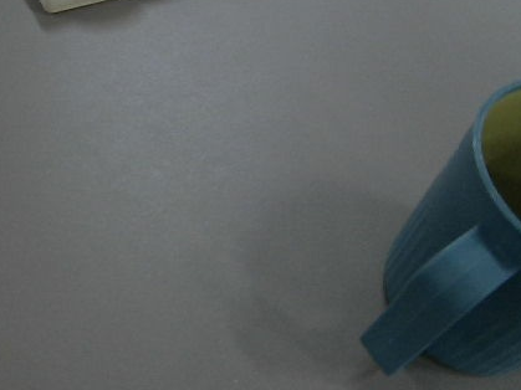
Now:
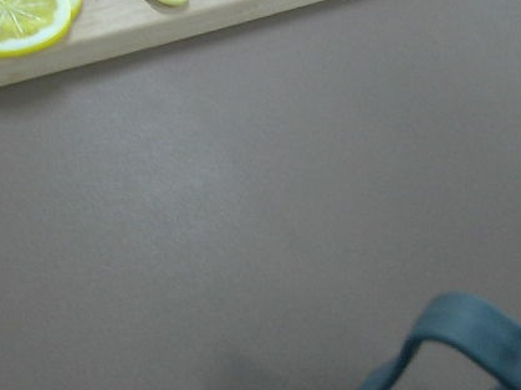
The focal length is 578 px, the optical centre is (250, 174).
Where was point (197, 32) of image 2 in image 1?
out of view
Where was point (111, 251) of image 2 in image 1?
[194, 131]
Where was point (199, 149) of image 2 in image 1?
[258, 57]
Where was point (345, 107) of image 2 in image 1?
[377, 27]
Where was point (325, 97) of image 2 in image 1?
[360, 18]
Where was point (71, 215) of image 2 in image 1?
[159, 104]
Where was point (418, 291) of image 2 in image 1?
[441, 167]
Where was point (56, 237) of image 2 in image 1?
[149, 120]
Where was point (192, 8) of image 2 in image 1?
out of view
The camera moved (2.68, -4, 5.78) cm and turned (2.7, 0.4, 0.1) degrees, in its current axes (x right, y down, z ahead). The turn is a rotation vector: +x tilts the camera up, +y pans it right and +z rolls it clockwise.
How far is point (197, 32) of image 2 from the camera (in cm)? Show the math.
In image 1: out of view, so can't triangulate
Depth by eye ≈ 32.9 cm
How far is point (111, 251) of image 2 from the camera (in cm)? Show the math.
In image 1: (194, 131)
Lens distortion: small
Corrected for the turn = (194, 131) rotated by (-2.7, -0.4, -0.1) degrees = (190, 158)
Parallax in y = 158 - 251 = -93 px
Pixels from centre = 158 - 174 = -16 px
Depth = (focal length × move down - pixels from centre × move ahead) / parallax = (578 × (-4) - (-16) × 5.78) / (-93) = (-2312 - (-92.48)) / (-93) = -2219.52 / (-93) = 23.9 cm
